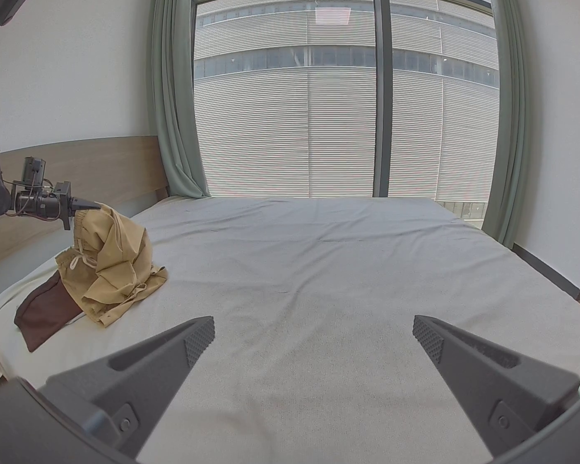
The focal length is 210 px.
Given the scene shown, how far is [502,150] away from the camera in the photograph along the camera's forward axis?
98.9 cm

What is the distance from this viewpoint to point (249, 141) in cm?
145.5

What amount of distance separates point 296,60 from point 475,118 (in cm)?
136.2

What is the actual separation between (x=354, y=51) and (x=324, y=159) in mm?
819

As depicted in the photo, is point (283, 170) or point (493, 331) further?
point (283, 170)

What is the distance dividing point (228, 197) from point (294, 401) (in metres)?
1.508

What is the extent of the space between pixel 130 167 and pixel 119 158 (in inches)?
4.07

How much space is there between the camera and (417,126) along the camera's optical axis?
118.4cm

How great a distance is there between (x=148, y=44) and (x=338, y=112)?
60.97 inches

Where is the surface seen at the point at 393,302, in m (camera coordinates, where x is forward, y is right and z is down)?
(0.469, 0.243, 0.174)

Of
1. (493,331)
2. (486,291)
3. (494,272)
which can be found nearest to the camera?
(493,331)

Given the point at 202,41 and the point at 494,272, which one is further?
the point at 202,41

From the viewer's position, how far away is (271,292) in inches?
21.63

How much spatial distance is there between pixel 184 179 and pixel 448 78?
2.018m

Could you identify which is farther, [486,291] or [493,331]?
[486,291]

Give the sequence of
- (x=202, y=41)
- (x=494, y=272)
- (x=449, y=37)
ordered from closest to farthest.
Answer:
1. (x=494, y=272)
2. (x=449, y=37)
3. (x=202, y=41)

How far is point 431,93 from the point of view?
1.078m

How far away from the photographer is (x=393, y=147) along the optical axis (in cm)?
126.3

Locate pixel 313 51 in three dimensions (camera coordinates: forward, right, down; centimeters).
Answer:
(117.4, 13.4, -123.7)

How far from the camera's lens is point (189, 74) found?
1193mm

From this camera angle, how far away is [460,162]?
3.962 ft

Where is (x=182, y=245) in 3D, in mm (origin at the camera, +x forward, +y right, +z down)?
(810, -423, 58)

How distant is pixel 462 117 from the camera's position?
1.086m
